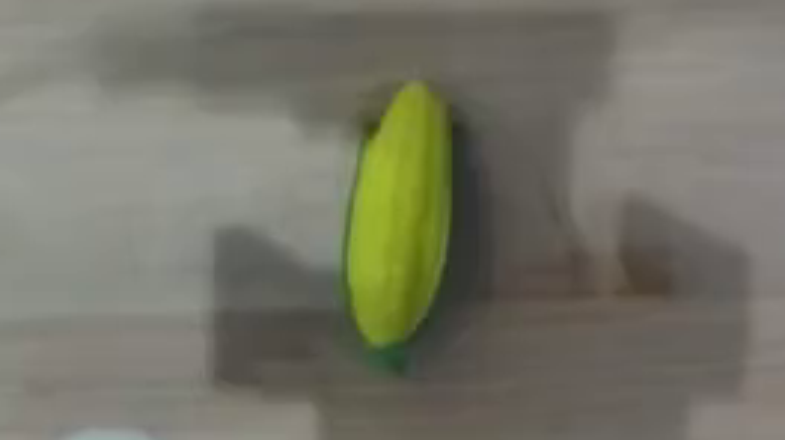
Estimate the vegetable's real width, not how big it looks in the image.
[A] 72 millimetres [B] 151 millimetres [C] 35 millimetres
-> [C]
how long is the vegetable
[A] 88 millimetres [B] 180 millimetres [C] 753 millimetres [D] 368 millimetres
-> [A]
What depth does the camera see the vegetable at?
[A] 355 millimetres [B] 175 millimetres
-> [A]
